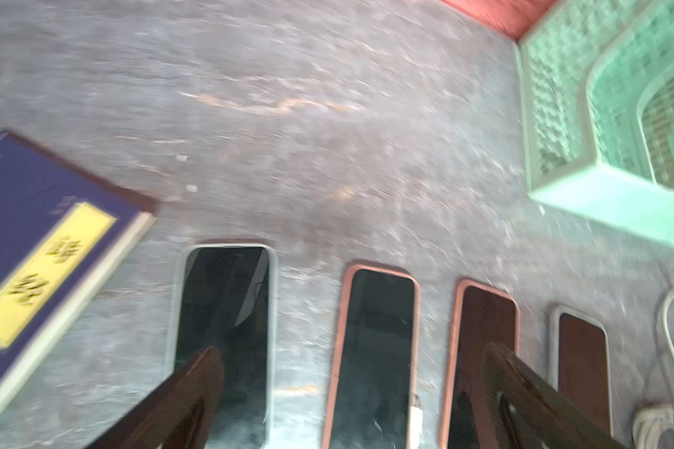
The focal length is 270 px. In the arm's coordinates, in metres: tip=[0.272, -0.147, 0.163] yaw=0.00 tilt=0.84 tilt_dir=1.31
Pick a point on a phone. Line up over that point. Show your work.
Phone: pixel (372, 415)
Where the gripper would land: (301, 326)
Offset right in the image: about 0.062 m
Offset up in the image: about -0.067 m
Image right, in the arm's axes = (cos(yaw), sin(yaw)) = (cos(0.00), sin(0.00)) = (1.000, 0.000)
Image up, in the arm's axes = (-sin(yaw), cos(yaw)) = (0.000, 1.000)
Move = offset right * image right + offset up * image up = 0.062 * (1.000, 0.000) + (-0.067) * (0.000, 1.000) = (0.062, -0.067) m
Goal = tip + move = (0.272, -0.147) + (0.062, -0.067) = (0.334, -0.214) m
Distance to move = sqrt(0.062^2 + (-0.067)^2) = 0.091 m
Lined up before moving (within 0.02 m)? 0.091 >= 0.02, so no
